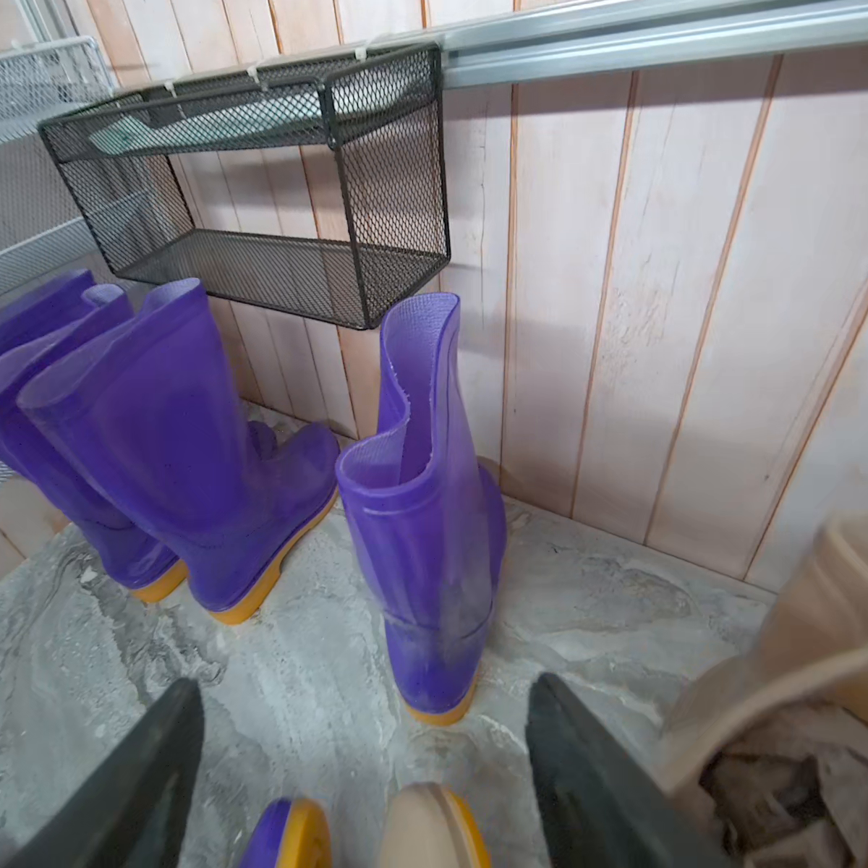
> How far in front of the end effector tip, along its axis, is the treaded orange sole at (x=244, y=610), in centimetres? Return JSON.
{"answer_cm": 28.1}
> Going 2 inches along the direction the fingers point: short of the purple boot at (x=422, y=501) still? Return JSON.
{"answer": true}
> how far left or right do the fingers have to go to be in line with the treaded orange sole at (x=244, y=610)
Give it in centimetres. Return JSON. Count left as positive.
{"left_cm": 12.2}
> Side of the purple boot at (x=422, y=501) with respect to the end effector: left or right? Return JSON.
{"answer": "right"}
